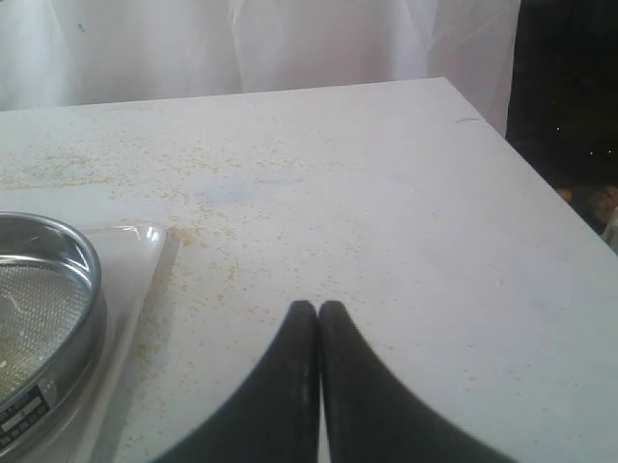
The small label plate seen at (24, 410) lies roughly 201mm from the fingertips.
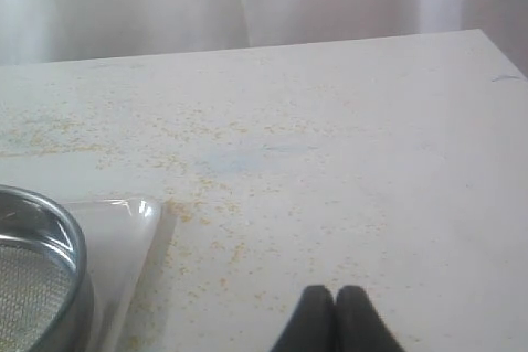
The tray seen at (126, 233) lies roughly 323mm from the fingertips.
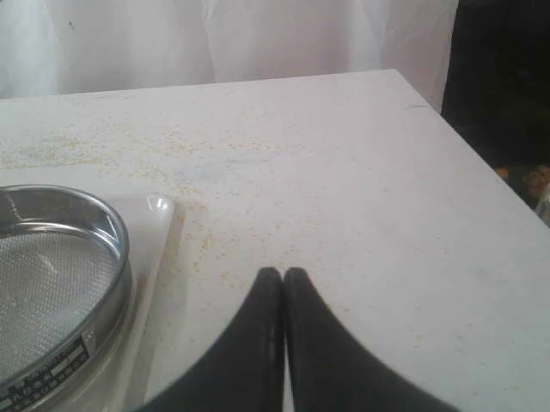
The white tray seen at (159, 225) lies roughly 309mm from the fingertips.
